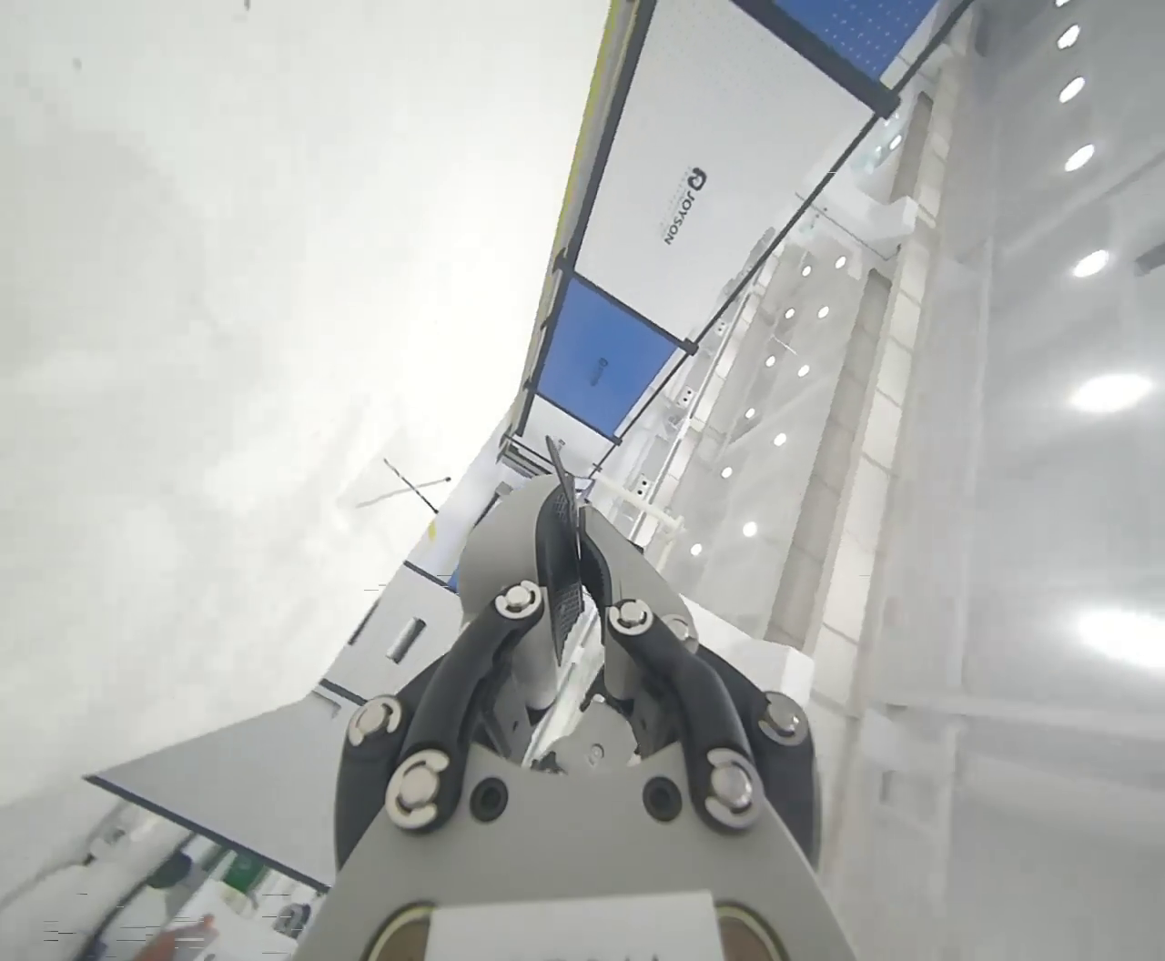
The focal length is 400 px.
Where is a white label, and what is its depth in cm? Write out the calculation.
Pixel: (649, 925)
Endpoints: (430, 926), (717, 926)
Size in the image = 717 − 430 = 287 px
Physical size ≈ 3.3 cm
Depth = focal length × physical size ÷ size in the image = 400 × 3.3 ÷ 287 = 4.6 cm
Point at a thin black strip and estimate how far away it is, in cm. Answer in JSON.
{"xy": [624, 75], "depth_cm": 180.1}
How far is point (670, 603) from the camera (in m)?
0.095
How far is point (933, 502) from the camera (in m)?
3.708
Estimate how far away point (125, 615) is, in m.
0.191
